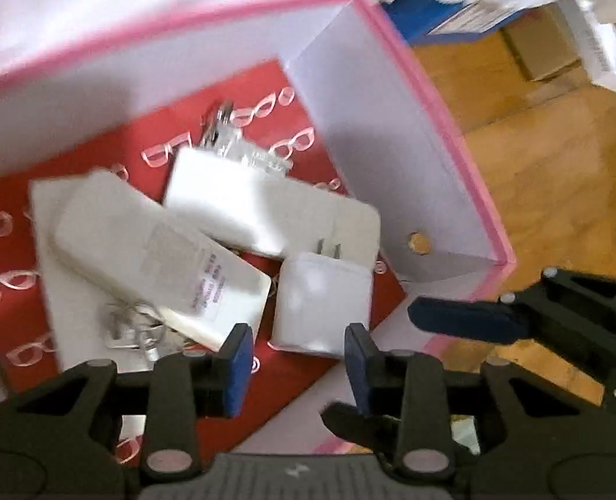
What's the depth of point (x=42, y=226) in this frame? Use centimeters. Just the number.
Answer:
19.8
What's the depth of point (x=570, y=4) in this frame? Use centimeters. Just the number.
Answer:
44.9
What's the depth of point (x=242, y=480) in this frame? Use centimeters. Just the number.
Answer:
5.8
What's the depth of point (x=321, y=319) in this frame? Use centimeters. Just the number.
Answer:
24.4
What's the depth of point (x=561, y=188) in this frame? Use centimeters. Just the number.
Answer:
54.9
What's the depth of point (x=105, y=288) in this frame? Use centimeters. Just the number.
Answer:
20.0
